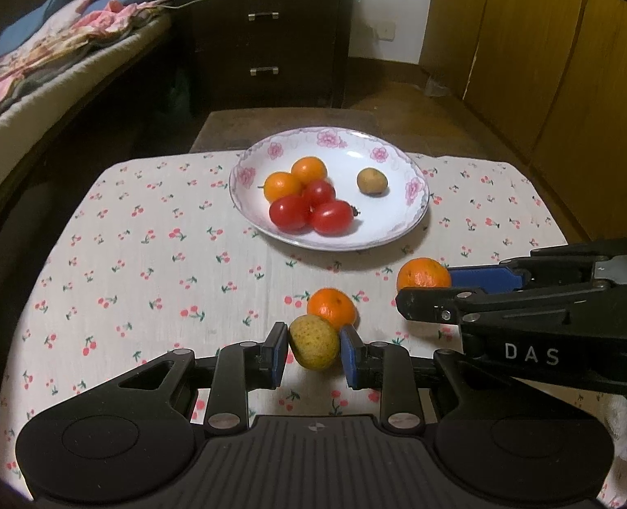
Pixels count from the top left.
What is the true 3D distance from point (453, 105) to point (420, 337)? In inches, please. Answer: approx. 45.6 in
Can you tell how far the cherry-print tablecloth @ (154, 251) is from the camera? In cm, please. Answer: approx. 25.0 cm
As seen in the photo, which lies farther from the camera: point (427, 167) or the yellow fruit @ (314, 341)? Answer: point (427, 167)
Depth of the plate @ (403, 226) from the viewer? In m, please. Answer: approx. 0.242 m
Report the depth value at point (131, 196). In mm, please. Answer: approx. 297 mm
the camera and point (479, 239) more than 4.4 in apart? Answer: yep
